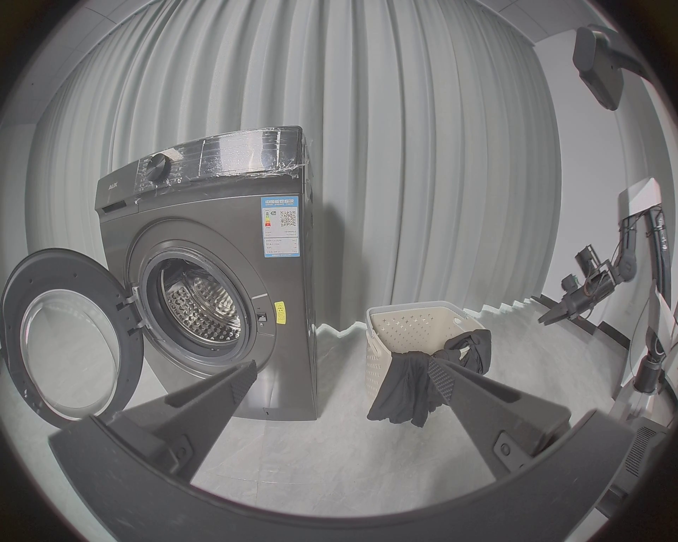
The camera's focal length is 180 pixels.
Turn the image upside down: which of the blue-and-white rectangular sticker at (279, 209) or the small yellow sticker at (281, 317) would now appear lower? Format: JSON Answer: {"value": "the blue-and-white rectangular sticker"}
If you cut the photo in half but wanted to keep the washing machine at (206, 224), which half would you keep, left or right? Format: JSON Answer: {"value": "left"}
